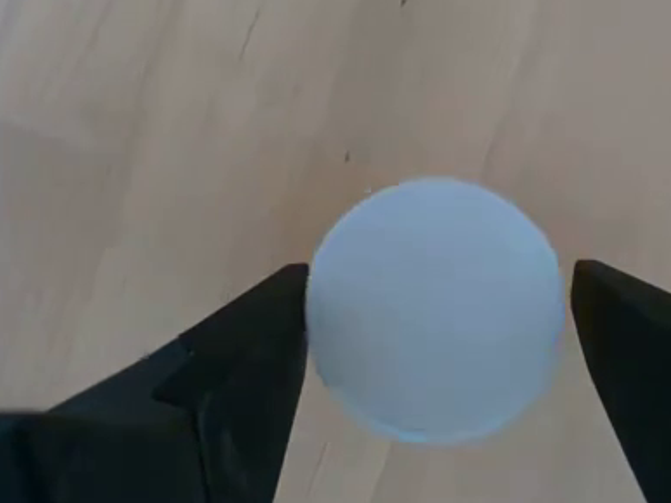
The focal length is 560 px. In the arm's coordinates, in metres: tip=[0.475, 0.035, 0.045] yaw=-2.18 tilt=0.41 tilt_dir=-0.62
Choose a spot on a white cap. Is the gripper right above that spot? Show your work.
White cap: pixel (436, 309)
Spot straight below the gripper: (450, 291)
Error right in the image ≈ -0.003 m
Error up in the image ≈ -0.001 m
Image right, in the arm's axes = (cos(yaw), sin(yaw)) = (cos(-2.18), sin(-2.18)) = (-0.572, -0.820)
Image up, in the arm's axes = (-sin(yaw), cos(yaw)) = (0.820, -0.572)
Move = error right * image right + error up * image up = -0.003 * (-0.572, -0.820) + (-0.001) * (0.820, -0.572) = (0.001, 0.003) m
New position = tip + move = (0.475, 0.035) + (0.001, 0.003) = (0.476, 0.038) m
Length of the move = sqrt(0.001^2 + 0.003^2) = 0.003 m
Lined up (within 0.02 m)? 0.003 < 0.02, so yes
